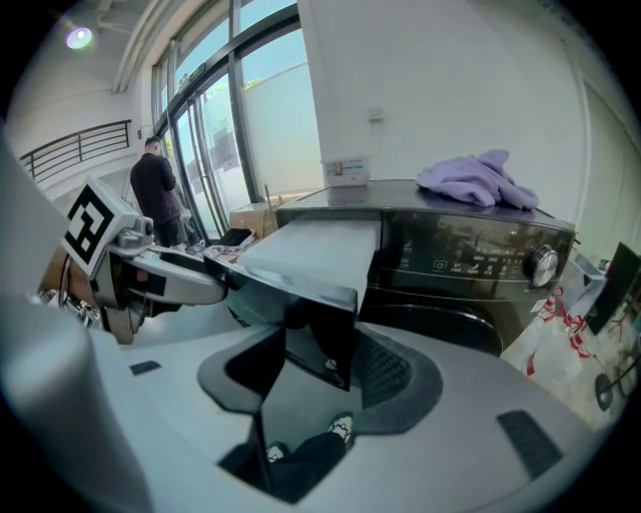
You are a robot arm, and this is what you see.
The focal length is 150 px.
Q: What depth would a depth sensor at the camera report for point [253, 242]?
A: 1090 millimetres.
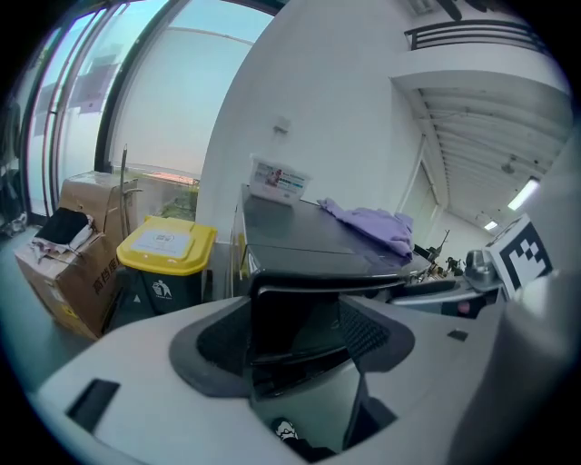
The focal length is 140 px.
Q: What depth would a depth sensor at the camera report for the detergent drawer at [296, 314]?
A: 95 millimetres.
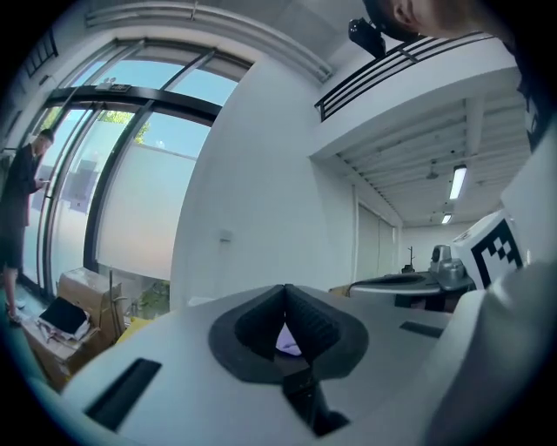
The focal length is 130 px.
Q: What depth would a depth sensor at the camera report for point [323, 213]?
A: 1594 millimetres.
